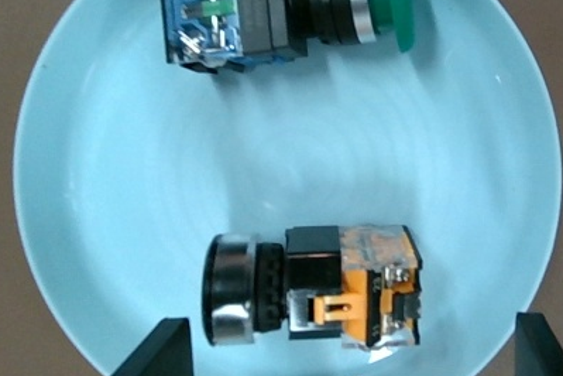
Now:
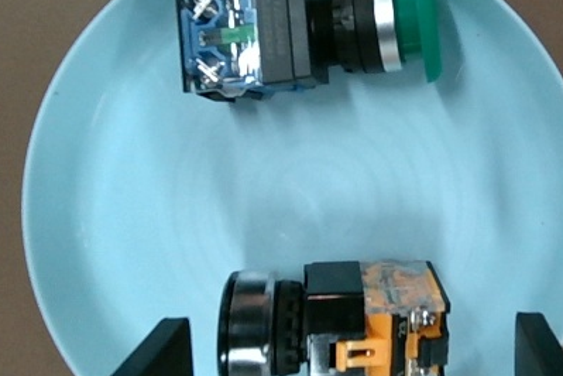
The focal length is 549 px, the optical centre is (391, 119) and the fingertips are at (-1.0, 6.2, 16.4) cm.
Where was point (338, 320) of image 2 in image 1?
[316, 277]
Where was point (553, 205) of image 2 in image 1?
[523, 172]
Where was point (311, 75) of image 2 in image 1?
[288, 46]
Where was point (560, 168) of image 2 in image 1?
[528, 138]
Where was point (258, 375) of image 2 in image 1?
[241, 329]
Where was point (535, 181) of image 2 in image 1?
[505, 150]
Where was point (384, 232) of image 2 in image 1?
[362, 199]
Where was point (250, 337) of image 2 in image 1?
[232, 293]
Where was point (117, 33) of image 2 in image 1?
[102, 8]
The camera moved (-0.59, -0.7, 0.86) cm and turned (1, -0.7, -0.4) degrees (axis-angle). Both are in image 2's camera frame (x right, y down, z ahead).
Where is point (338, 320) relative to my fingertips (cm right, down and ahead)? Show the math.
Same point in image 1: (316, 277)
Lens distortion: small
Corrected for the turn = (316, 277) rotated by (-1, 0.7, 0.4) degrees = (321, 287)
Disparity in y = 287 - 320 = -33 px
Pixels from centre = 287 - 119 = 168 px
Depth = (focal length · move down - pixels from centre · move ahead) / disparity = (549 · (-0.7) - 168 · 0.86) / (-33) = (-384.3 - 144.48) / (-33) = -528.78 / (-33) = 16.0 cm
Right of the camera = (x - centre x) · depth / focal length = (338 - 391) · 16.0 / 549 = -1.5 cm
Down from the camera = (y - centre y) · depth / focal length = (320 - 119) · 16.0 / 549 = 5.9 cm
Offset = (right, down, depth) - fingertips = (-1.5, 5.9, 16.0) - (-1.0, 6.2, 16.4) = (-0.5, -0.3, -0.4) cm
Between the fingers? yes
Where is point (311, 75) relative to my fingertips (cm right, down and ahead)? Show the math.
Same point in image 1: (288, 46)
Lens distortion: small
Corrected for the turn = (288, 46) rotated by (-1, 0.7, 0.4) degrees = (296, 55)
Disparity in y = 55 - 75 = -20 px
Pixels from centre = 55 - 119 = -64 px
Depth = (focal length · move down - pixels from centre · move ahead) / disparity = (549 · (-0.7) - (-64) · 0.86) / (-20) = (-384.3 - (-55.04)) / (-20) = -329.26 / (-20) = 16.5 cm
Right of the camera = (x - centre x) · depth / focal length = (311 - 391) · 16.5 / 549 = -2.4 cm
Down from the camera = (y - centre y) · depth / focal length = (75 - 119) · 16.5 / 549 = -1.3 cm
Offset = (right, down, depth) - fingertips = (-2.4, -1.3, 16.5) - (-1.0, 6.2, 16.4) = (-1.4, -7.5, 0.1) cm
Between the fingers? no
